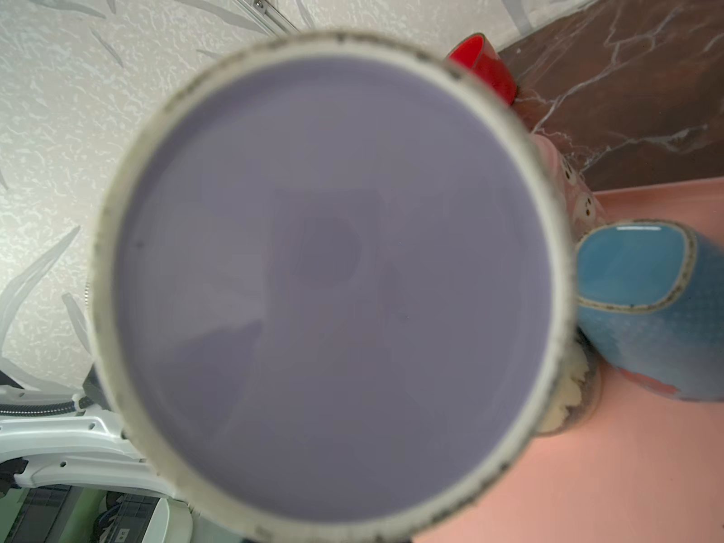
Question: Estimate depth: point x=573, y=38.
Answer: 0.420 meters

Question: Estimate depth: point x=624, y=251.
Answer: 0.179 meters

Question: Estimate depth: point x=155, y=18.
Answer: 0.571 meters

